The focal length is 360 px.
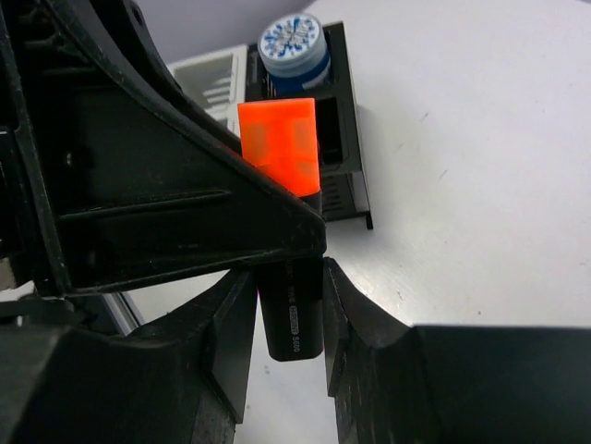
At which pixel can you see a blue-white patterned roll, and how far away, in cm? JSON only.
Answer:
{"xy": [291, 45], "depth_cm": 33.3}

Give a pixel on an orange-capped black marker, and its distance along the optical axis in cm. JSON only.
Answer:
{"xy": [280, 148], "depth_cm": 12.1}

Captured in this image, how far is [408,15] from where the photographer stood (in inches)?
21.34

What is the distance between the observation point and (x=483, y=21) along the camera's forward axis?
50.3 centimetres

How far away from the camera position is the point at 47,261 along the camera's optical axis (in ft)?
0.331

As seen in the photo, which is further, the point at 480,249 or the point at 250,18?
the point at 250,18

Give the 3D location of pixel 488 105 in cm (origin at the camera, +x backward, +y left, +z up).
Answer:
(-44.6, -23.0, 14.1)

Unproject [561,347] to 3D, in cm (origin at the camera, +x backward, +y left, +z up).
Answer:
(-3.3, -2.4, -1.2)

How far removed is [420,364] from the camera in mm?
32

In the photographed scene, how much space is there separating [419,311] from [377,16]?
1.476ft

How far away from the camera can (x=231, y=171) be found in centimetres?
11.1

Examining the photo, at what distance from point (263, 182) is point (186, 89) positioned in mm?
383

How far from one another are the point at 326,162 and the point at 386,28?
0.340m

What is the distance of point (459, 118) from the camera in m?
0.449

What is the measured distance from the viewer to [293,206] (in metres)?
0.118

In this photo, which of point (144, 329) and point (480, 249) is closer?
point (144, 329)

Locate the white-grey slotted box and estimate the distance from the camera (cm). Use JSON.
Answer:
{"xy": [215, 79], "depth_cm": 43.1}

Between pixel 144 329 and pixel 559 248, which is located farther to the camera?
pixel 559 248

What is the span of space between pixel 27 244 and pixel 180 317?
5.3 cm

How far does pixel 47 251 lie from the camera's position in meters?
0.100
